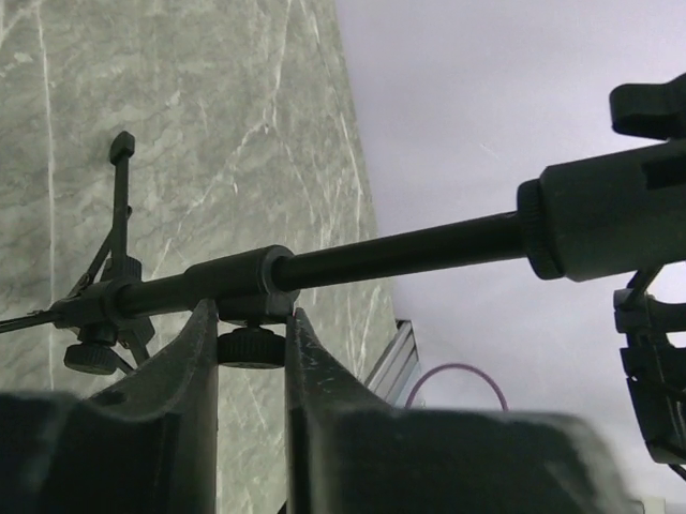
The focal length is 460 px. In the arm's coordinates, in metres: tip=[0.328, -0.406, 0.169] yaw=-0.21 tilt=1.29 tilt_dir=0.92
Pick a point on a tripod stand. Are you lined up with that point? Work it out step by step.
Tripod stand: at (625, 211)
Where the gripper would land if it went straight down: (130, 317)
Error right in the picture ~ -0.004 m
Error up in the picture ~ 0.020 m
Picture right, in the arm's axes = (cos(yaw), sin(yaw)) = (cos(-0.21), sin(-0.21)) = (0.978, -0.208)
Picture up, in the arm's axes = (-sin(yaw), cos(yaw)) = (0.208, 0.978)
Move = error right * picture right + error up * picture up = -0.004 * (0.978, -0.208) + 0.020 * (0.208, 0.978) = (0.000, 0.020) m
New position = tip + move = (0.328, -0.406) + (0.000, 0.020) = (0.328, -0.386) m
Distance to move = sqrt(0.000**2 + 0.020**2) = 0.02000 m
Lined up (within 0.02 m)? 0.02000 >= 0.02, so no
